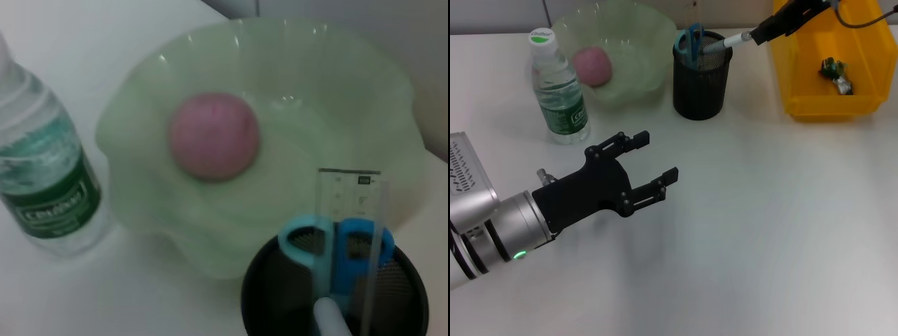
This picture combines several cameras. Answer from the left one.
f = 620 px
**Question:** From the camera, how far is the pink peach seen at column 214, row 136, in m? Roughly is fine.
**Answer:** 0.42 m

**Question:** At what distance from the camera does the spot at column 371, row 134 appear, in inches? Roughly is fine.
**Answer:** 17 in

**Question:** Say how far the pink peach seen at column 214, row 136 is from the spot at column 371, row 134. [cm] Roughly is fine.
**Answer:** 11 cm

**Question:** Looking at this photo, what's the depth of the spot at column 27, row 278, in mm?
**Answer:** 414 mm

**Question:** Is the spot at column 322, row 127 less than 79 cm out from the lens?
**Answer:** yes

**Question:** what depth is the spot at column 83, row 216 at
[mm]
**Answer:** 393 mm

